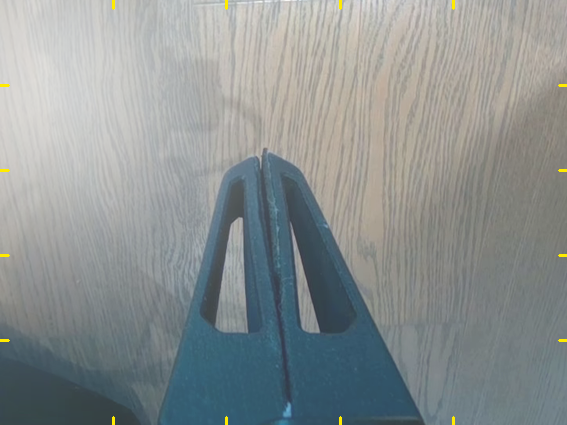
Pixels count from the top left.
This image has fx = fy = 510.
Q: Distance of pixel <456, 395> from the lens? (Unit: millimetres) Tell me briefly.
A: The camera sees pixel <456, 395> at a depth of 590 millimeters.
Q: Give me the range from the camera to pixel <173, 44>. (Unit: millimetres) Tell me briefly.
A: The distance from the camera to pixel <173, 44> is 378 millimeters.
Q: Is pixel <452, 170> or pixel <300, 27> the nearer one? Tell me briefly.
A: From the camera's viewpoint, the closer of pixel <452, 170> and pixel <300, 27> is pixel <300, 27>.
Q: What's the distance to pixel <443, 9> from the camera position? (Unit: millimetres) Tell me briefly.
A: From the viewpoint of this photo, pixel <443, 9> is 397 millimeters away.
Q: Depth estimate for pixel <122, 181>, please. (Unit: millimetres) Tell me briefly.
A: Pixel <122, 181> lies at roughly 423 millimeters from the camera.
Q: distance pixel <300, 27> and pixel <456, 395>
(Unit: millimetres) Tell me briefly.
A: The distance from pixel <300, 27> to pixel <456, 395> is 438 millimeters.
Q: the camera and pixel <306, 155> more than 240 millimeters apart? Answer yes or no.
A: yes
